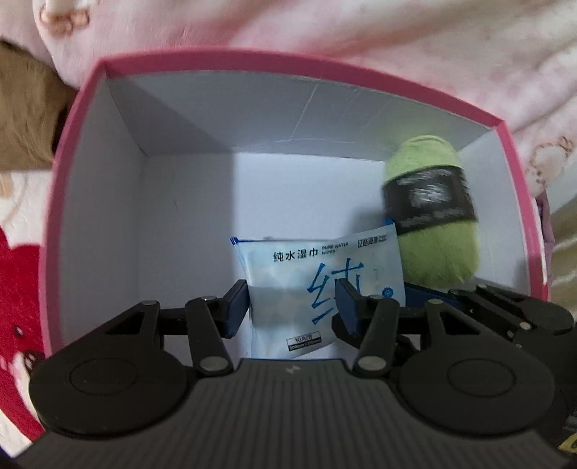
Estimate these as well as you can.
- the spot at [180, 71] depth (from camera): 11.4 cm
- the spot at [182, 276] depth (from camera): 17.9 cm
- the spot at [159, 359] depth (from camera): 5.8 cm
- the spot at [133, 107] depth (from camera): 13.0 cm
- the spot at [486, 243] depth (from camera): 18.7 cm
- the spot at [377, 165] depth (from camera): 23.8 cm
